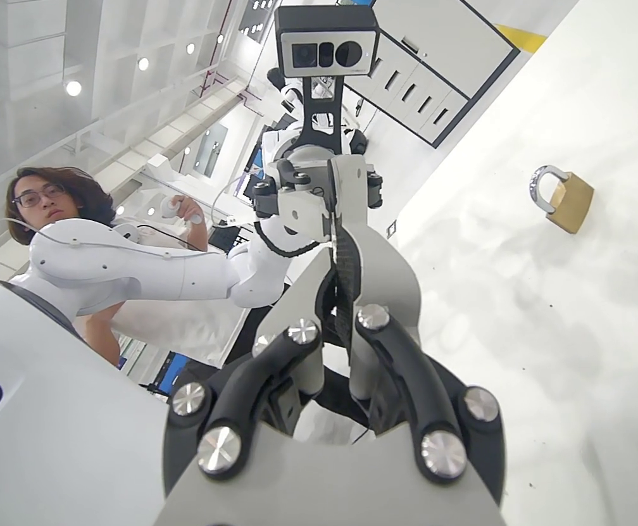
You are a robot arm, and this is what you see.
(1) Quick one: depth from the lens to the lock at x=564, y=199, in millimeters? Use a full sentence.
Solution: The distance between the lens and the lock at x=564, y=199 is 244 millimeters.
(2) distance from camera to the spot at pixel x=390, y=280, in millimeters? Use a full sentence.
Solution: The spot at pixel x=390, y=280 sits 102 millimeters from the camera.
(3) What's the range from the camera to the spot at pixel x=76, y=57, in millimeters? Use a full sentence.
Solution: In this image, the depth of the spot at pixel x=76, y=57 is roughly 3216 millimeters.
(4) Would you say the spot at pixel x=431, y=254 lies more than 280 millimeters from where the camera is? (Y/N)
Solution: Y.
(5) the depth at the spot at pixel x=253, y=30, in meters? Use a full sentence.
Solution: The depth of the spot at pixel x=253, y=30 is 5.328 meters.
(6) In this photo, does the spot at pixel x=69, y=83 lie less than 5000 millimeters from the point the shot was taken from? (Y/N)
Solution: Y.
